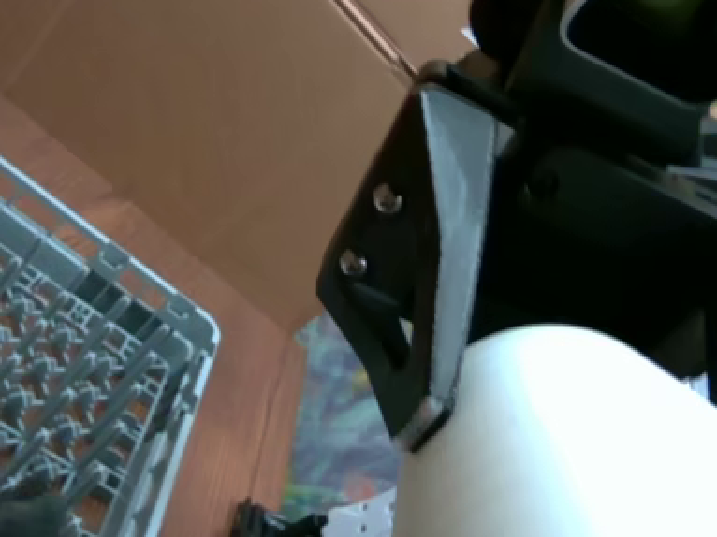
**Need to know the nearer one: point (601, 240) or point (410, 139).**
Point (410, 139).

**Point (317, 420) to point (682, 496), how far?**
It comes to 1.074 m.

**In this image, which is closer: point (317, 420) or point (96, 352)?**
point (96, 352)

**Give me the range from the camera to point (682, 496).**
About 0.075 m from the camera.

